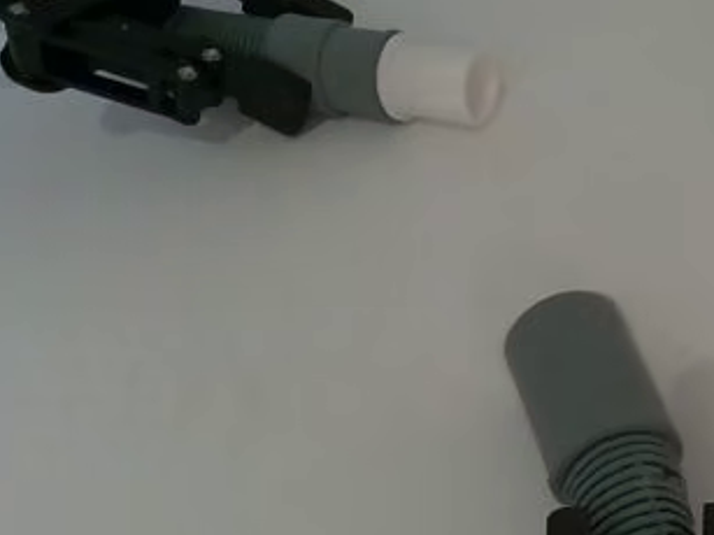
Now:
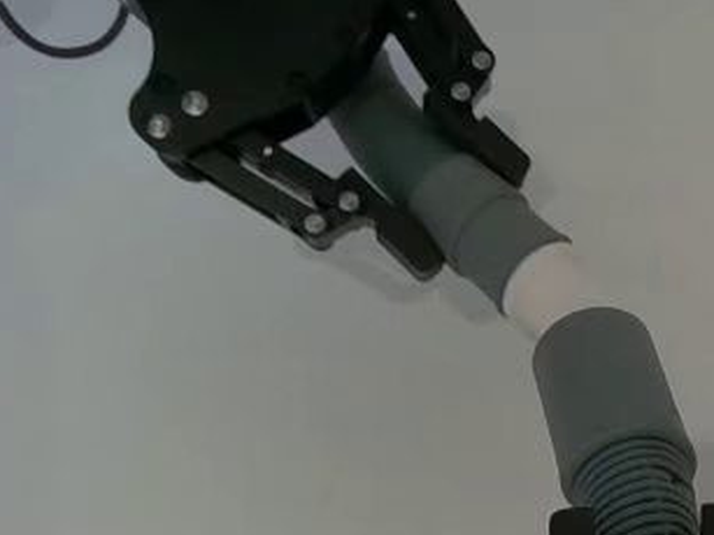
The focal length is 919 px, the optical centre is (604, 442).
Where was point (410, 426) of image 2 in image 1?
[229, 303]
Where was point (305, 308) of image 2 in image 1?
[101, 209]
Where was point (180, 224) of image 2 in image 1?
out of view
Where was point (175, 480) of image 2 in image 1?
out of view
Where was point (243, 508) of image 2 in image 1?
[61, 426]
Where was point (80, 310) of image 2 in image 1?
out of view
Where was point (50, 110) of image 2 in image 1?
out of view
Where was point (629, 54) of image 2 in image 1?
out of view
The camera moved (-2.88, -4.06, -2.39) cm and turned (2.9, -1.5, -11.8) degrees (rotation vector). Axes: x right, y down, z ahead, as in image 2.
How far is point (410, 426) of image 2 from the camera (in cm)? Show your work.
Match in image 1: (229, 303)
Lens distortion: small
Without the rotation = (229, 303) rotated by (-2.9, 1.5, 11.8) degrees = (290, 281)
Parallax in y = 281 − 426 = -145 px
Pixels from centre = 281 − 442 = -161 px
Depth = (focal length × move down − pixels from centre × move ahead) ÷ parallax = (919 × (-4.06) − (-161) × (-2.39)) ÷ (-145) = (-3731.14 − 384.79) ÷ (-145) = -4115.93 ÷ (-145) = 28.4 cm
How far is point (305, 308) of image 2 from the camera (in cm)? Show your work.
Match in image 1: (101, 209)
Lens distortion: small
Without the rotation = (101, 209) rotated by (-2.9, 1.5, 11.8) degrees = (190, 168)
Parallax in y = 168 − 308 = -140 px
Pixels from centre = 168 − 442 = -274 px
Depth = (focal length × move down − pixels from centre × move ahead) ÷ parallax = (919 × (-4.06) − (-274) × (-2.39)) ÷ (-140) = (-3731.14 − 654.86) ÷ (-140) = -4386 ÷ (-140) = 31.3 cm
